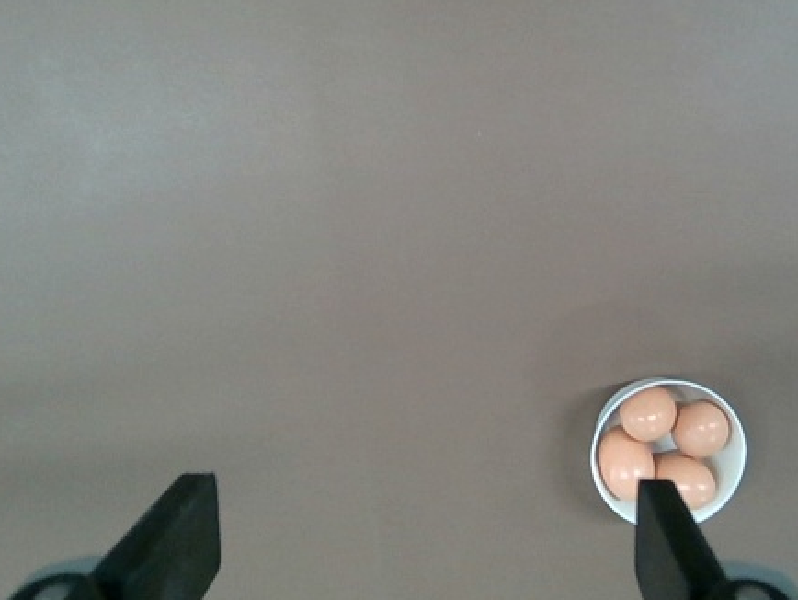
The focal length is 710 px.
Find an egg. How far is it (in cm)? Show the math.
Position in the image: (626, 461)
Edge pixels: (605, 483), (639, 442)
Apparent span = sqrt((639 - 605)**2 + (483 - 442)**2) = 53 px
Physical span ~ 4.0 cm
Depth = focal length * physical span / apparent span = 710 * 4.0 / 53 = 53.6 cm
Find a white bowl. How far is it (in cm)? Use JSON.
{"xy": [727, 462], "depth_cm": 54.0}
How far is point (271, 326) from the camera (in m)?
0.563
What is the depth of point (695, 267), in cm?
56.4
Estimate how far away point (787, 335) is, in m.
0.570
